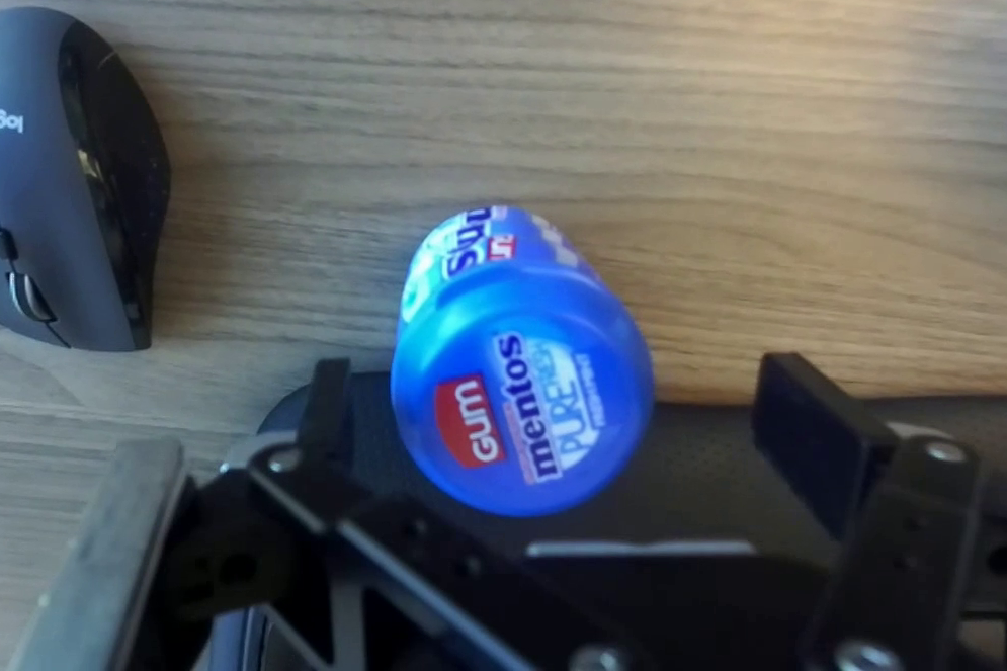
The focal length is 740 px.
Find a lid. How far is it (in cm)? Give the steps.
Pixel: (522, 399)
Endpoints: (401, 431), (649, 362)
Apparent span = √((649 − 401)² + (431 − 362)²) = 257 px
Actual span ≈ 5.2 cm
Distance from the camera = focal length × actual span ÷ apparent span = 740 × 5.2 ÷ 257 = 15.0 cm
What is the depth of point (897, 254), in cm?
23.9
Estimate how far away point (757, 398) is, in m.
0.162
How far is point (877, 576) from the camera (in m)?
0.083
